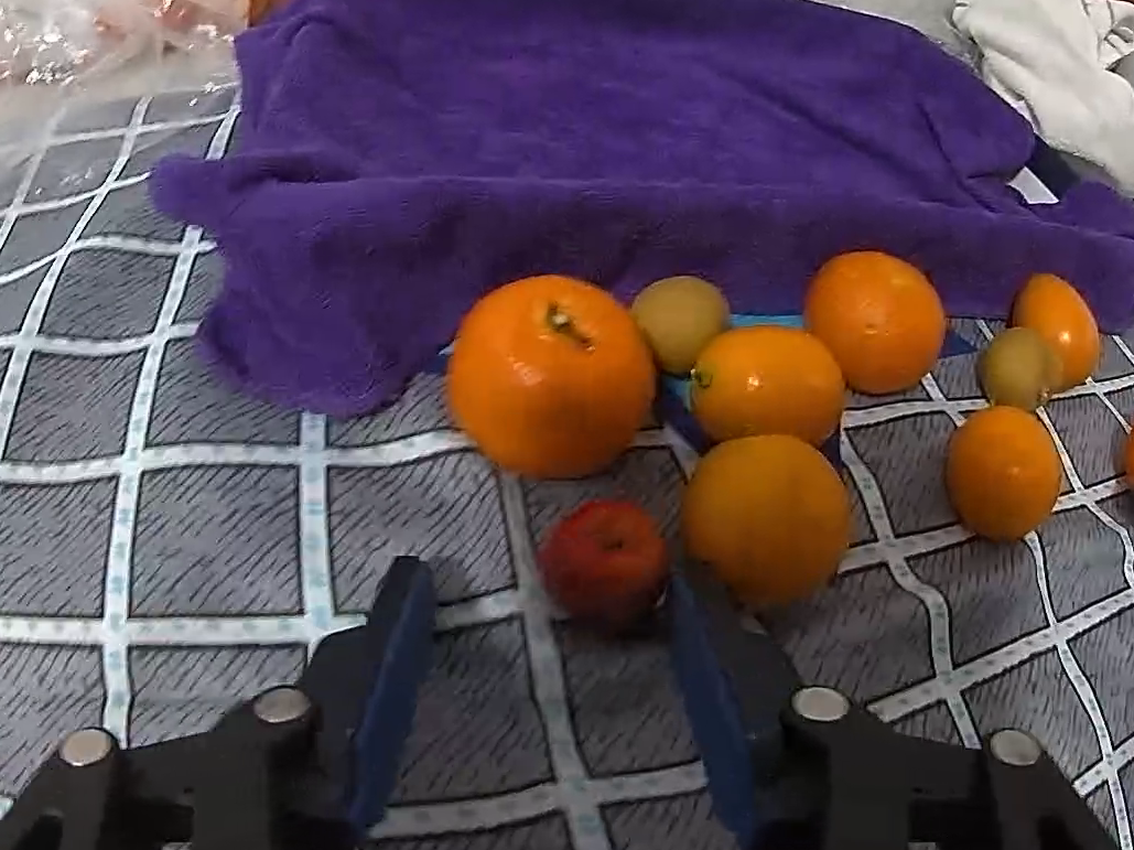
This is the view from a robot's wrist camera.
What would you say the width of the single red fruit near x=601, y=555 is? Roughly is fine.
~23 millimetres
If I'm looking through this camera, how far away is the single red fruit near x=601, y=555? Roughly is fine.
~115 millimetres
